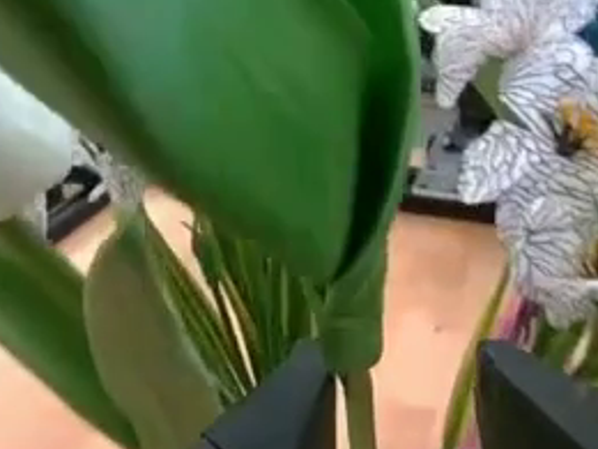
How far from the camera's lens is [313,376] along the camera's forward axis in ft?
0.30

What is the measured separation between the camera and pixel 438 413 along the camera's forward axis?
0.47 metres

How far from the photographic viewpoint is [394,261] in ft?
2.16

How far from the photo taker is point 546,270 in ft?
0.41

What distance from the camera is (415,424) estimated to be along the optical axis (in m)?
0.46

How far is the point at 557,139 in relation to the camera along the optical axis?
0.415 ft

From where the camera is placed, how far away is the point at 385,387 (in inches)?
19.38

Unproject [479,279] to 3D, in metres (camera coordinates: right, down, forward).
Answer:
(0.155, 0.047, 0.631)

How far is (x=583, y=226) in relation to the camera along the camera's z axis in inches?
4.89

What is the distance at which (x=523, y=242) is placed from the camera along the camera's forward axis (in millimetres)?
126
